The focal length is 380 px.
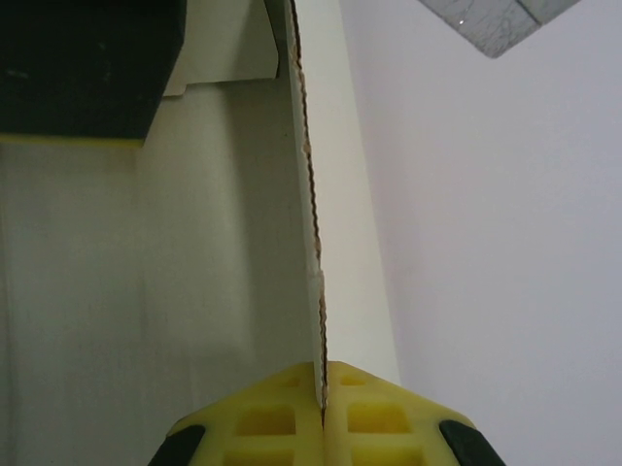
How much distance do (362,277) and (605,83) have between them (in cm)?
30.2

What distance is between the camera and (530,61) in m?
0.38

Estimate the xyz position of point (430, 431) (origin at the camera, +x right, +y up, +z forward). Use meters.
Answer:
(0.019, -0.032, 0.061)

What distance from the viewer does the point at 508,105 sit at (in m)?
0.40

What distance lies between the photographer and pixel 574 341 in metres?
0.43

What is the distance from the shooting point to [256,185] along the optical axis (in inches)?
4.00

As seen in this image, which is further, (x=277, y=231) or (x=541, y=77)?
(x=541, y=77)

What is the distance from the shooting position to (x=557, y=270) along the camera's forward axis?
0.42 m

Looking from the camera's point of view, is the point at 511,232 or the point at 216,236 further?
the point at 511,232

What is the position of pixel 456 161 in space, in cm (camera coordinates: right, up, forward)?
(16.6, 8.3, 43.9)

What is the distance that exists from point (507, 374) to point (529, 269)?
0.14m

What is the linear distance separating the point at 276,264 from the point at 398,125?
15.72 inches

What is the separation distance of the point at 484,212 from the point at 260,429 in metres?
0.43

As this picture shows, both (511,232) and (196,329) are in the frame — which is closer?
(196,329)

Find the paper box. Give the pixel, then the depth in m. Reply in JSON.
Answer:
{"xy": [233, 243], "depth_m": 0.101}

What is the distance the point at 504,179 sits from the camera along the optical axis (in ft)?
1.38

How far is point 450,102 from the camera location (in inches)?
16.83

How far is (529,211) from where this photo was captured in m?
0.42
